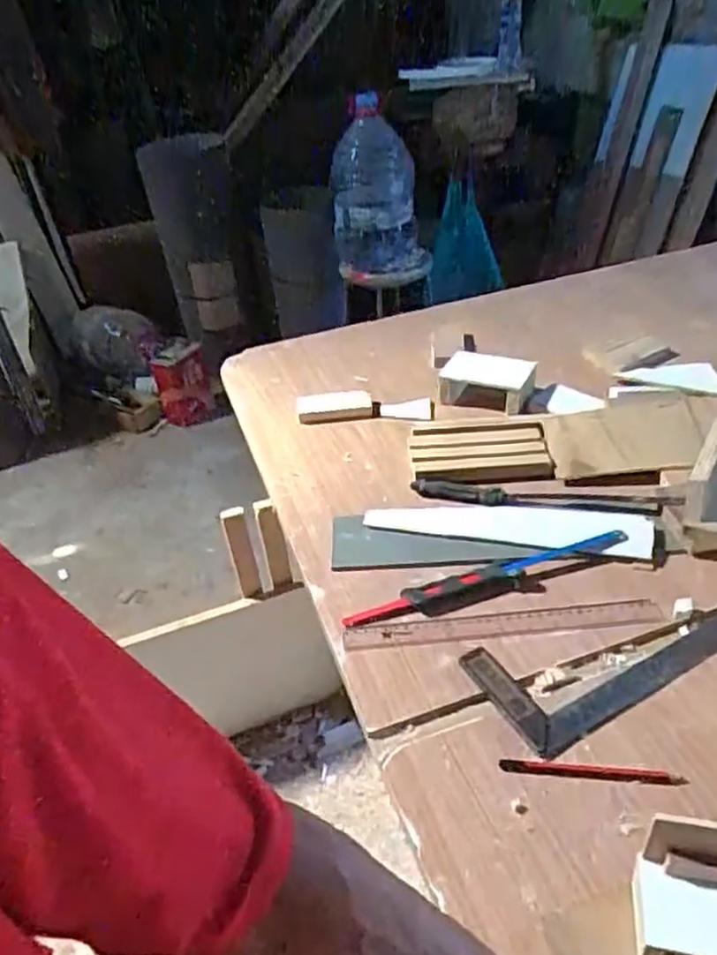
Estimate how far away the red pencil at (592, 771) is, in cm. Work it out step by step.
Edge pixels: (498, 764), (683, 778)
Real size across the view ≈ 14.6 cm
Apparent size = √((683 − 498)² + (778 − 764)²) = 186 px
Focal length ≈ 700 px
Distance from the camera = focal length × real size / apparent size = 700 × 14.6 / 186 = 54.9 cm
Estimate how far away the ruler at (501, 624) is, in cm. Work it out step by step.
Edge pixels: (341, 638), (660, 610)
Real size across the view ≈ 31.0 cm
Apparent size = √((660 − 341)² + (638 − 610)²) = 320 px
Distance from the camera = focal length × real size / apparent size = 700 × 31.0 / 320 = 67.8 cm
